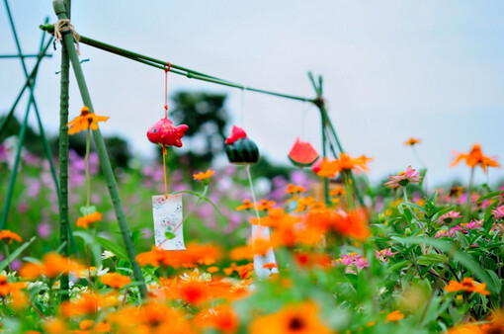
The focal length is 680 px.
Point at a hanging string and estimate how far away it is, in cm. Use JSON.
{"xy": [166, 91], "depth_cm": 127.1}
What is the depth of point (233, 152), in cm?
134.9
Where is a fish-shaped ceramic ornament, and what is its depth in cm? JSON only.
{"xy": [166, 133], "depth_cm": 123.1}
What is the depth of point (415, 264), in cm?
106.8
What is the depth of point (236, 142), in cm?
135.9
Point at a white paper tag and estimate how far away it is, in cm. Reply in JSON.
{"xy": [168, 221], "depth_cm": 117.2}
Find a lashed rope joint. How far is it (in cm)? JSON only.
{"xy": [65, 30], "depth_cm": 108.4}
